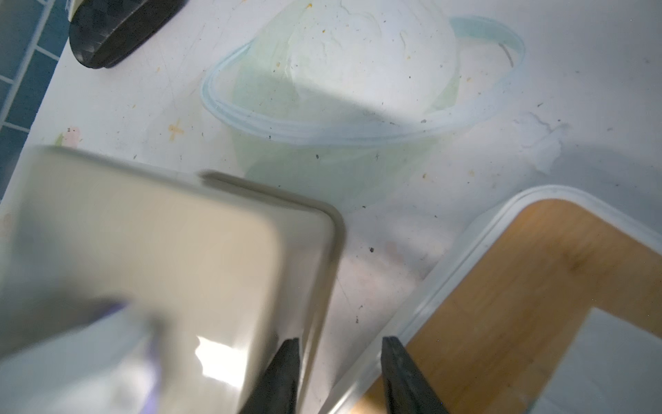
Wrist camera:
Query: does the tool need to go right to center on the white tissue paper at column 608, row 374
Yes or no?
Result: yes
